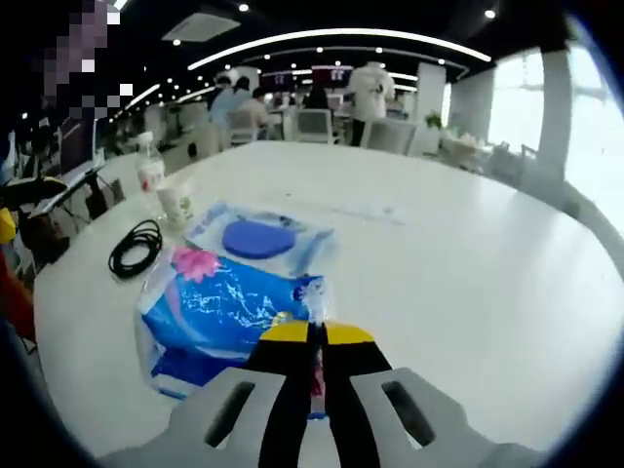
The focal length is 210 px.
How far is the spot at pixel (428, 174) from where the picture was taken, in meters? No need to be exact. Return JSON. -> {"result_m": 0.60}
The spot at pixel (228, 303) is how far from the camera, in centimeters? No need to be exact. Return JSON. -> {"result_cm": 10}
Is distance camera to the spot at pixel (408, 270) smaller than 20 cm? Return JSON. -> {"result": false}
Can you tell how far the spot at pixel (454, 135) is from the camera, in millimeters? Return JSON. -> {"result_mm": 2296}
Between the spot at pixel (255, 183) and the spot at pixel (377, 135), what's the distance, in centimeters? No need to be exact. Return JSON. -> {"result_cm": 118}
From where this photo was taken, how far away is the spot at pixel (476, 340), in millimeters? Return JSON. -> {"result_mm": 143}
